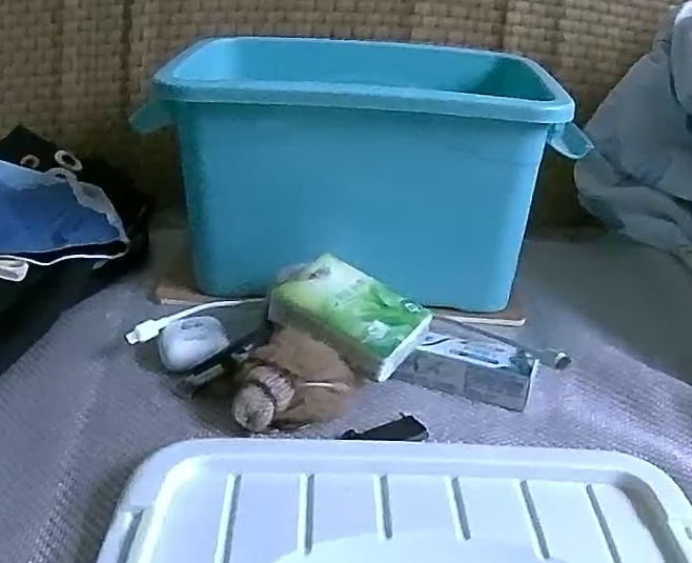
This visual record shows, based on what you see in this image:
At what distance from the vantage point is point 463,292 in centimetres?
53.1

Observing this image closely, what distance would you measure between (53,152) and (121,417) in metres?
0.319

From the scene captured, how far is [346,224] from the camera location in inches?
19.99

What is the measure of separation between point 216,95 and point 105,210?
0.164 metres

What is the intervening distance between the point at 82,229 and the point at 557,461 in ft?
1.200

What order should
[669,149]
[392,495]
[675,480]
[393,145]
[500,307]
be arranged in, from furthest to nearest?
1. [669,149]
2. [500,307]
3. [393,145]
4. [675,480]
5. [392,495]

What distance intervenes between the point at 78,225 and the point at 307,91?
0.206 m

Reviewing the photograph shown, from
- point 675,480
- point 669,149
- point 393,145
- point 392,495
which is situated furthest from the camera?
point 669,149

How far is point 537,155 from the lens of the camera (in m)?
0.483

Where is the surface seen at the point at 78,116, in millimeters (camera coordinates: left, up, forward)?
(248, 162, 702)

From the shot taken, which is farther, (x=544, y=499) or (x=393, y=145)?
(x=393, y=145)

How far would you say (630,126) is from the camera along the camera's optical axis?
61.1cm

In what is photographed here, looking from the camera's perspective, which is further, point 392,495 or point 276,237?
point 276,237

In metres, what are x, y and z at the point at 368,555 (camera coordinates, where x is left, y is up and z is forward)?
(-0.009, -0.109, 0.302)

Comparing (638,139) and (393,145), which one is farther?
(638,139)

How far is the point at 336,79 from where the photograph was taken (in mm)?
615

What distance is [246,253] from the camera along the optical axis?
521 millimetres

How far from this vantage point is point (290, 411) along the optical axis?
39.6 centimetres

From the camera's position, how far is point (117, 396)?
0.426 m

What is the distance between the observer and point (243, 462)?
348 millimetres

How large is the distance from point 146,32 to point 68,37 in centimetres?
7.4

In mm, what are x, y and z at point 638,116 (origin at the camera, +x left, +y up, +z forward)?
(-237, 142, 607)

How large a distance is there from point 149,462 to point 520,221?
0.943 ft
